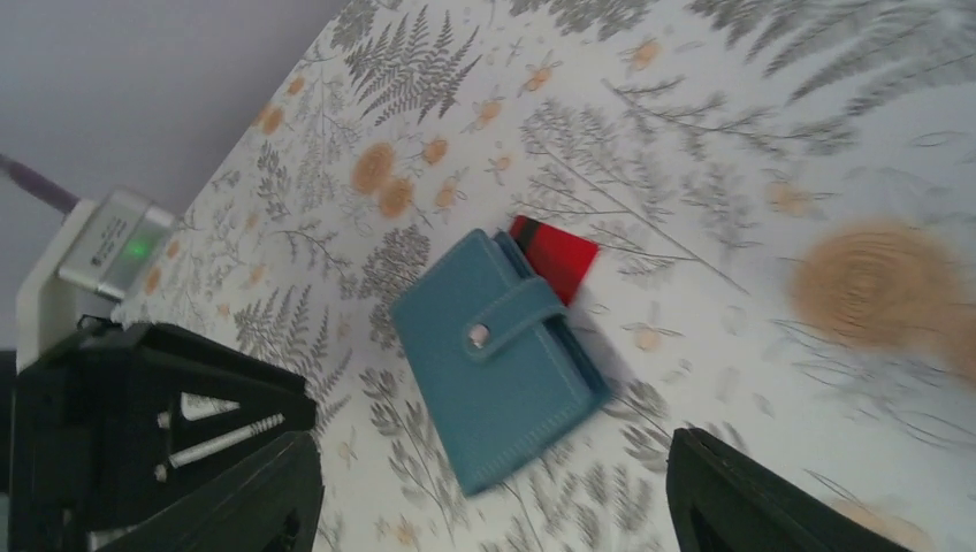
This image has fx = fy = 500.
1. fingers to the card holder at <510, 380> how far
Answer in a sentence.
The card holder at <510, 380> sits 11.2 cm from the gripper's fingertips.
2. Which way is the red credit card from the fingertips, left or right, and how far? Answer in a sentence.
With respect to the gripper tips, the lateral displacement of the red credit card is 2.8 cm to the right.
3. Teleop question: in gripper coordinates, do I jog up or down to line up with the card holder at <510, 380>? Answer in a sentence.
To aim directly at the card holder at <510, 380>, the end effector must shift, in its own frame, down.
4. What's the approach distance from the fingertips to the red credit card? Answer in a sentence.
In the pointing direction, the distance still to close between the jaws and the red credit card is 15.2 cm.
